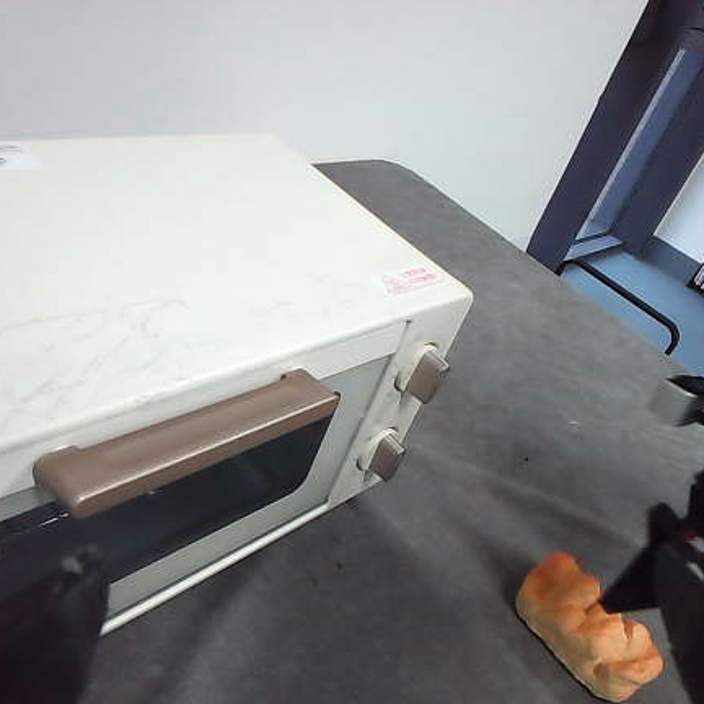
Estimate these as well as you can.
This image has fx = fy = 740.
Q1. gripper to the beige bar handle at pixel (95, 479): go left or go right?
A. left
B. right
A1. A.

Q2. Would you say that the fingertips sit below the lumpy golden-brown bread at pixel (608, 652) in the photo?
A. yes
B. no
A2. B.

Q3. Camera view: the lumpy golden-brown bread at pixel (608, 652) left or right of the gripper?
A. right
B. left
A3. A.

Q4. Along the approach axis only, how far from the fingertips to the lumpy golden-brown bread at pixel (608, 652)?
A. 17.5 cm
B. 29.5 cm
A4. B.

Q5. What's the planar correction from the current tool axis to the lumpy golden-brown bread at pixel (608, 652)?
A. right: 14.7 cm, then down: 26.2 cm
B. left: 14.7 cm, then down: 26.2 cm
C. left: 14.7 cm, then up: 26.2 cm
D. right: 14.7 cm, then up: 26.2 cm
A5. A.

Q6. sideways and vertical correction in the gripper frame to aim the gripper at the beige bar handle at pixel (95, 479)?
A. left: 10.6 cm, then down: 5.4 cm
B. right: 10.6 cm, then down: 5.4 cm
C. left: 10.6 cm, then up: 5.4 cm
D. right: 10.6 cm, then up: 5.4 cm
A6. A.

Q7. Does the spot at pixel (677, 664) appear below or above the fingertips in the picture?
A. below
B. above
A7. A.

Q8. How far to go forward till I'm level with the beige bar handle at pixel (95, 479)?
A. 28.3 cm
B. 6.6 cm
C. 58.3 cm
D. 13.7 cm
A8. D.

